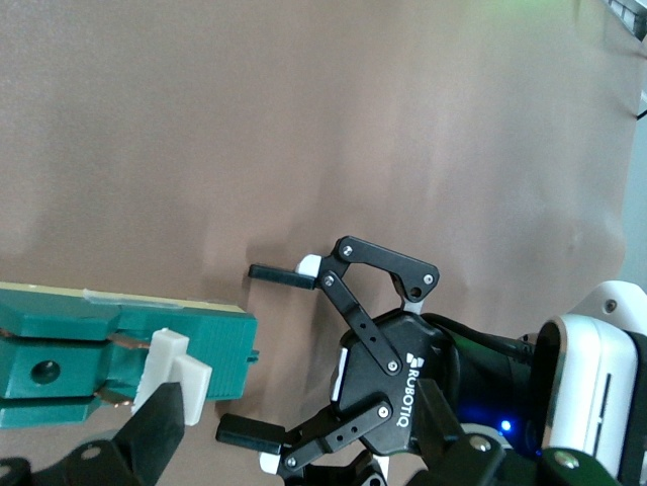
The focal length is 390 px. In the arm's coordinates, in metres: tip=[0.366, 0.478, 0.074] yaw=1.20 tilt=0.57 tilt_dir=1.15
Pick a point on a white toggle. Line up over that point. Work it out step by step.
White toggle: at (174, 367)
Where the gripper would land: (251, 346)
Offset right in the image ~ -0.046 m
Offset up in the image ~ 0.015 m (as if seen from straight overhead; perspective puts the point's pixel below the landing spot)
Image right, in the arm's axes = (cos(yaw), sin(yaw)) = (cos(1.20), sin(1.20)) = (0.362, 0.932)
Image up, in the arm's axes = (-sin(yaw), cos(yaw)) = (-0.932, 0.362)
Move = offset right * image right + offset up * image up = -0.046 * (0.362, 0.932) + 0.015 * (-0.932, 0.362) = (-0.031, -0.037) m
Target = tip + move = (0.366, 0.478) + (-0.031, -0.037) = (0.335, 0.441) m
Distance to move = sqrt((-0.031)**2 + (-0.037)**2) = 0.048 m
Lined up before moving (within 0.02 m)? 0.048 >= 0.02, so no
